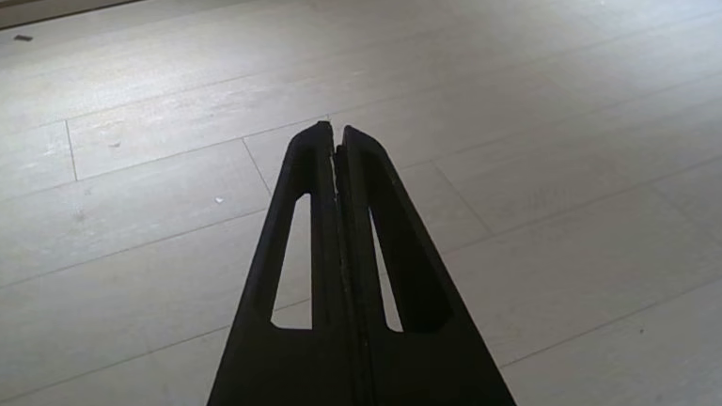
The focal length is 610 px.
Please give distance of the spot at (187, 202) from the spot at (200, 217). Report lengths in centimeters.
4.5 cm.
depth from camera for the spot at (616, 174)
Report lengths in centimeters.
113.4 cm.
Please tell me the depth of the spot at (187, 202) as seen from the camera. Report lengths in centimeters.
103.1 cm.
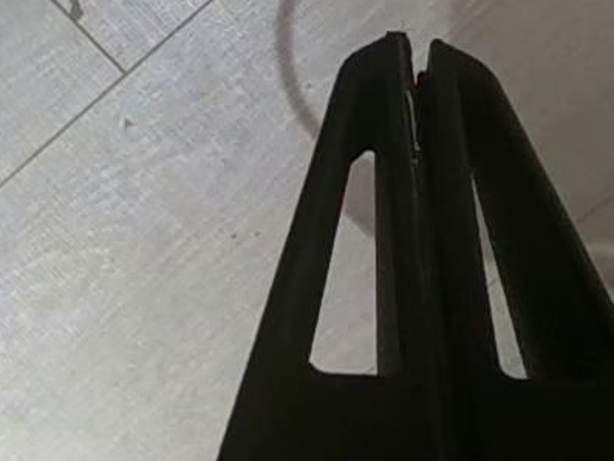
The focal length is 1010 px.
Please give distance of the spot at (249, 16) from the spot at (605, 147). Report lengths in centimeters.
17.8 cm.
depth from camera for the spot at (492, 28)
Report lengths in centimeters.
44.5 cm.
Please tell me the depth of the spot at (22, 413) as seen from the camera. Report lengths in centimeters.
55.3 cm.
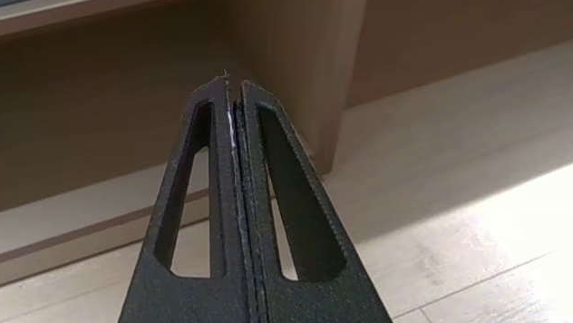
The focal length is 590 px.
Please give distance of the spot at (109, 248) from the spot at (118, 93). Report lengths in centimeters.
28.2 cm.
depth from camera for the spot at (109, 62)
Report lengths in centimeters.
104.4 cm.
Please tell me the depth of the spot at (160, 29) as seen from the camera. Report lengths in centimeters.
112.5 cm.
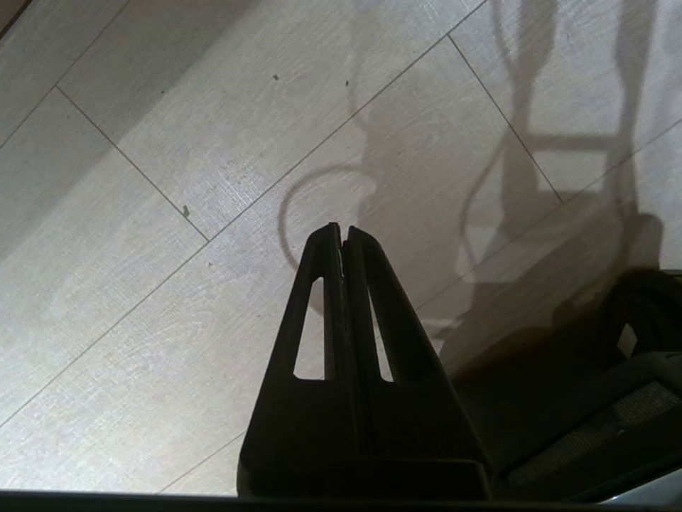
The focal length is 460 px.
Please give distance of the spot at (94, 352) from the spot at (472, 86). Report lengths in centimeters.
47.1 cm.
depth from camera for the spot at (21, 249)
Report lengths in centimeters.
44.3 cm.
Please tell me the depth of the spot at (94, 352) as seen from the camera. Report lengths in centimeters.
49.0 cm.
